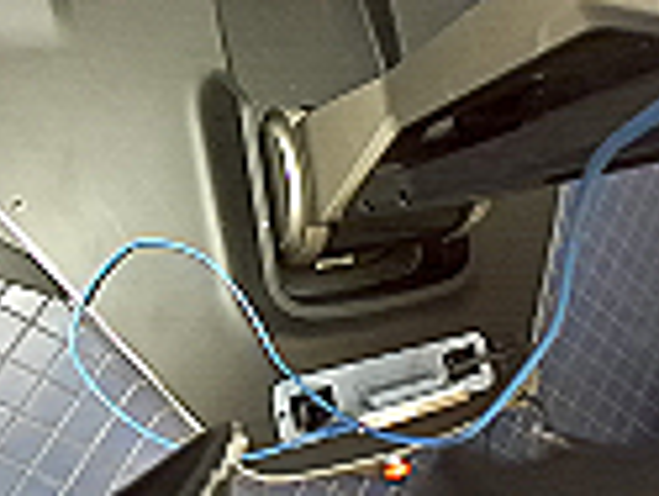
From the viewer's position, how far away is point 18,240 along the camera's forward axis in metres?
0.34

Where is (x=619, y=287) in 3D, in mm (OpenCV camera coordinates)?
(616, 85, 1050)

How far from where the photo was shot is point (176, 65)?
1.338 feet

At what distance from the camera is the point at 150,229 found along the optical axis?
36.7cm

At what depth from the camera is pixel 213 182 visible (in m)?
0.39

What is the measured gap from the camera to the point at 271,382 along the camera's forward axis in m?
0.39

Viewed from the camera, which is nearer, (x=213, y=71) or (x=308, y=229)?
(x=308, y=229)

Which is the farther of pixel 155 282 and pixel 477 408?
pixel 477 408

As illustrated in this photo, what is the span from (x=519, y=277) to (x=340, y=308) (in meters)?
0.22

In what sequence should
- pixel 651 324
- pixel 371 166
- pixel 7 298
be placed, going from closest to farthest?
pixel 371 166
pixel 7 298
pixel 651 324

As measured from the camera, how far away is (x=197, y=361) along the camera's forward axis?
365 millimetres

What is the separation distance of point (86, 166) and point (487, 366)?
39.8 cm

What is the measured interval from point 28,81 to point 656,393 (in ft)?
4.17

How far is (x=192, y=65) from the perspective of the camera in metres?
0.41

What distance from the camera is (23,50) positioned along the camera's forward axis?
36.2 cm

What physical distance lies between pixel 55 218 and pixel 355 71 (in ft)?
1.12

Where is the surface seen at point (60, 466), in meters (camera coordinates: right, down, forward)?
(-0.358, 0.292, 0.594)

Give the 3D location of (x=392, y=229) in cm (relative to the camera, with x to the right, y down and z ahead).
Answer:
(4.9, -1.4, 37.8)

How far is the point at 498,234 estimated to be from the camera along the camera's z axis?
495 mm

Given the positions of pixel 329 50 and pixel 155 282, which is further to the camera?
pixel 329 50

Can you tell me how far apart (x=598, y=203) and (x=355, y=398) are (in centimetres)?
86.9

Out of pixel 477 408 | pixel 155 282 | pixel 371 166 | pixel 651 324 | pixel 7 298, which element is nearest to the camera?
pixel 371 166
